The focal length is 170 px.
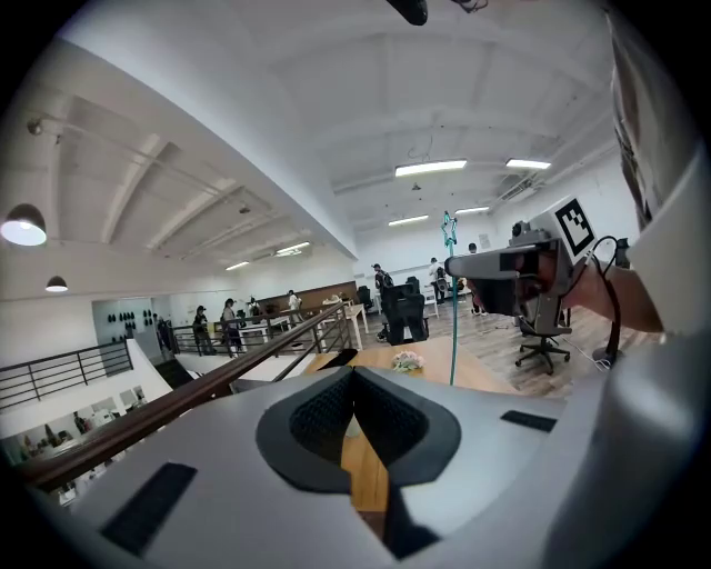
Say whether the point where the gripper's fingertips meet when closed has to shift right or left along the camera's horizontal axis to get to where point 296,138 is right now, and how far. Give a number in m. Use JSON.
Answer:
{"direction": "left", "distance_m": 0.736}

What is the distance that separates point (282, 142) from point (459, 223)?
249.39 inches

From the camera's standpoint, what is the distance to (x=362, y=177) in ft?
11.04

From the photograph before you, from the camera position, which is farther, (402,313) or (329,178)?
(329,178)

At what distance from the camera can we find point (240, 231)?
13.118ft

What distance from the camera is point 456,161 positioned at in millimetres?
2054

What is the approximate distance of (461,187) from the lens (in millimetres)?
4050

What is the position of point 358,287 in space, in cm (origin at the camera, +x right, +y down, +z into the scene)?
(13.1, 9.6, 592.3)

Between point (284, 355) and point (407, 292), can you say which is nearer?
point (407, 292)

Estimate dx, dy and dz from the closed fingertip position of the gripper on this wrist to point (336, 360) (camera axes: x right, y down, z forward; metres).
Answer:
(-0.129, 0.446, 0.929)

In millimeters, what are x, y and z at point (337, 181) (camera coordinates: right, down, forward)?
(-382, -2269, 3339)

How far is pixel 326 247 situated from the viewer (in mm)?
5760

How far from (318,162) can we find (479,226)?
6219mm

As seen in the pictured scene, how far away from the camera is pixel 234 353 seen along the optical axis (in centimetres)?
324.6

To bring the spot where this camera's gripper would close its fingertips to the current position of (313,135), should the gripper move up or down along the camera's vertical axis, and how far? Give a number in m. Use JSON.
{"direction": "up", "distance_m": 2.368}

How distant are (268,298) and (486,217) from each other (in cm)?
907.3

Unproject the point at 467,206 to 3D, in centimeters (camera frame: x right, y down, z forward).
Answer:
(398.3, -278.3, 496.4)

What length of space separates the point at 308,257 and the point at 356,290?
6.786 ft

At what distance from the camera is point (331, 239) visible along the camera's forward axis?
2.94 m

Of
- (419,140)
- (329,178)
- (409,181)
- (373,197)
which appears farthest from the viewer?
(373,197)

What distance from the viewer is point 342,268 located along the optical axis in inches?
227.13

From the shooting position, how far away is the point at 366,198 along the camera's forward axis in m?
4.18

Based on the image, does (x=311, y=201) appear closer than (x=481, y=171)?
Yes

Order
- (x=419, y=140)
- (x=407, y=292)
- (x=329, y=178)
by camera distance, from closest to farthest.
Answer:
(x=407, y=292) → (x=419, y=140) → (x=329, y=178)

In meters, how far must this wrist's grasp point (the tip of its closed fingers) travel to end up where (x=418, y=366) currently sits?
0.81

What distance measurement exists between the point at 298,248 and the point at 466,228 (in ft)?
20.39

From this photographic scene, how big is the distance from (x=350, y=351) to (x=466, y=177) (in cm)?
514.1
